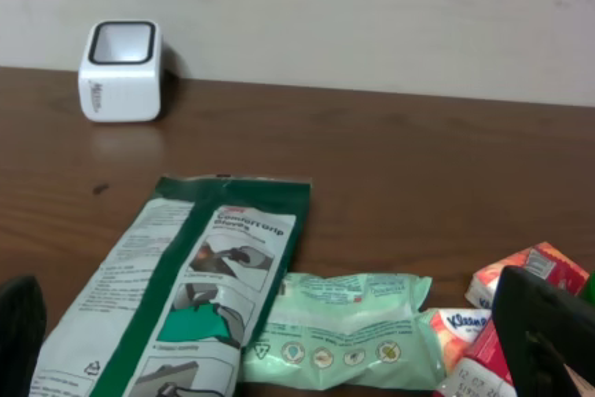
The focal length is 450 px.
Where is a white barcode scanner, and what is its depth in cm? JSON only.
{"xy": [120, 69], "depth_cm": 48.9}
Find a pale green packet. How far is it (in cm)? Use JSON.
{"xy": [345, 334], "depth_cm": 26.0}
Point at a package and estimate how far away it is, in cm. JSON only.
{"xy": [162, 319], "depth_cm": 25.6}
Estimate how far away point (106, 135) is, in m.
0.487
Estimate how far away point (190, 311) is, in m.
0.254
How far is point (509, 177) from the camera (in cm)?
44.3
